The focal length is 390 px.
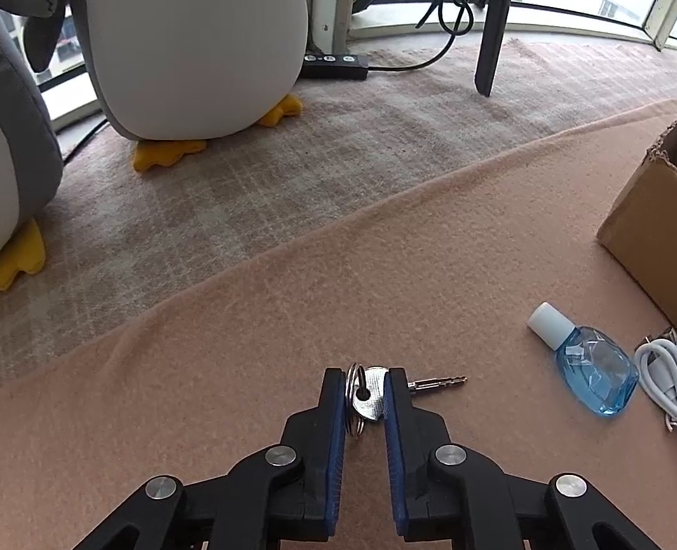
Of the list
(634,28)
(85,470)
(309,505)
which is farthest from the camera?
(634,28)

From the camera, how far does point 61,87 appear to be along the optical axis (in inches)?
8.03

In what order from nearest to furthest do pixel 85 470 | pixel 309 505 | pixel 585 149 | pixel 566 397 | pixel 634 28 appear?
1. pixel 309 505
2. pixel 85 470
3. pixel 566 397
4. pixel 585 149
5. pixel 634 28

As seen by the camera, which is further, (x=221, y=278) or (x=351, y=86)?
(x=351, y=86)

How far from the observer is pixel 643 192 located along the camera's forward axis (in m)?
0.139

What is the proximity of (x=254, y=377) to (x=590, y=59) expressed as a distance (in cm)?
52.6

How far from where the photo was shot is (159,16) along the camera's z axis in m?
0.129

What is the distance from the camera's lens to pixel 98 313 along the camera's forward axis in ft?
0.464

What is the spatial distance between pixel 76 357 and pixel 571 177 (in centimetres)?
27.8

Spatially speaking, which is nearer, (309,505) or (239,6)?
(309,505)

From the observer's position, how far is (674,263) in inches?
5.39

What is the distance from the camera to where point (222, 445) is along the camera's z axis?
0.117m

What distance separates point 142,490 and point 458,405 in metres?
0.106

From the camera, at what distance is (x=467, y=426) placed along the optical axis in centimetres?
12.5

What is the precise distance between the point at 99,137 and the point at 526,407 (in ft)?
0.902

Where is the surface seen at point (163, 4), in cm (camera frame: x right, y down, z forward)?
(-7.7, -11.5, 12.5)

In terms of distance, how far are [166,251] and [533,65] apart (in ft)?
1.194

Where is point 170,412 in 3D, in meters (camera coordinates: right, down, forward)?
(-0.059, 0.047, 0.121)

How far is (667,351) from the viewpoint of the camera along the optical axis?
0.399 ft

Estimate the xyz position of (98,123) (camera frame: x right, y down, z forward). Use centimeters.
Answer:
(-16.2, -10.1, 21.2)

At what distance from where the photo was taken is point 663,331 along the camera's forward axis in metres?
0.141

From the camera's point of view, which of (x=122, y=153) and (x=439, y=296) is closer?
(x=439, y=296)
